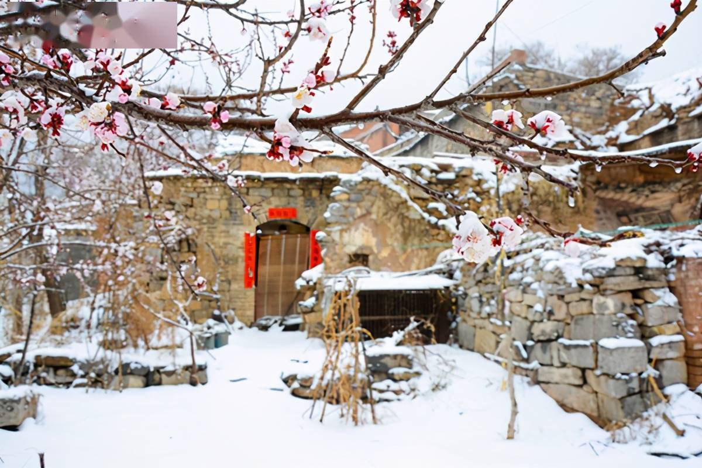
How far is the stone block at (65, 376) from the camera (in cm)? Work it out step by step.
Edges: (54, 377), (76, 376)
Actual span ≈ 22.1 cm
Apparent span = √((76 - 54)² + (377 - 376)²) = 22 px
Focal length ≈ 440 px
Depth = focal length × actual span / apparent span = 440 × 22.1 / 22 = 442.0 cm
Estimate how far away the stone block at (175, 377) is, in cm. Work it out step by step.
Edges: (161, 379), (189, 376)
Actual span ≈ 29.5 cm
Apparent span = √((189 - 161)² + (379 - 376)²) = 28 px
Depth = focal length × actual span / apparent span = 440 × 29.5 / 28 = 463.6 cm
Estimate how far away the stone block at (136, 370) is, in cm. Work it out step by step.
Edges: (122, 368), (150, 370)
Actual span ≈ 27.6 cm
Apparent span = √((150 - 122)² + (370 - 368)²) = 28 px
Depth = focal length × actual span / apparent span = 440 × 27.6 / 28 = 433.7 cm
